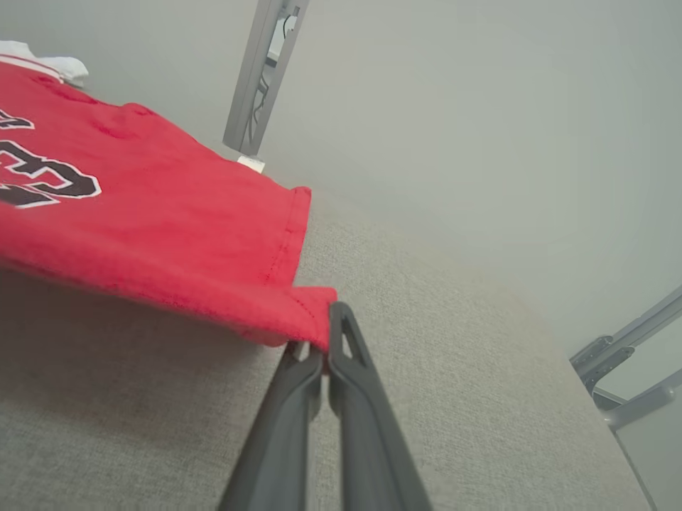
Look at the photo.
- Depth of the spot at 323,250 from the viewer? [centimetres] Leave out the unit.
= 29.8
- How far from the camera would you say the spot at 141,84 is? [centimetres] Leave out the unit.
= 64.5
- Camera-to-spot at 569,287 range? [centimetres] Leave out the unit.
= 78.8
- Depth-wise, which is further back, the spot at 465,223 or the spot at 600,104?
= spot at 465,223
